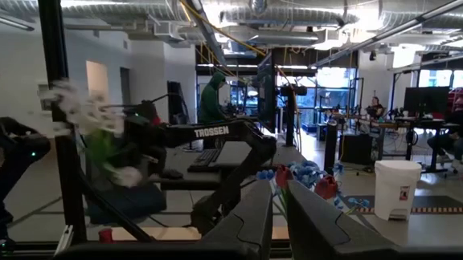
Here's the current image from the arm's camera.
the red tulip near [326, 188] L/R of the fingertips	right
the red tulip near [326, 188] forward separation from fingertips along the gripper's axis	28.7 centimetres
